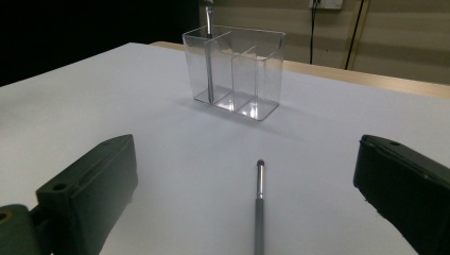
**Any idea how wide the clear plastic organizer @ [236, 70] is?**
about 13.0 centimeters

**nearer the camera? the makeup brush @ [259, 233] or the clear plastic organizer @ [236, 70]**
the makeup brush

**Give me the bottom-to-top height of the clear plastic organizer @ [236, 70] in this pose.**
about 9.6 centimeters

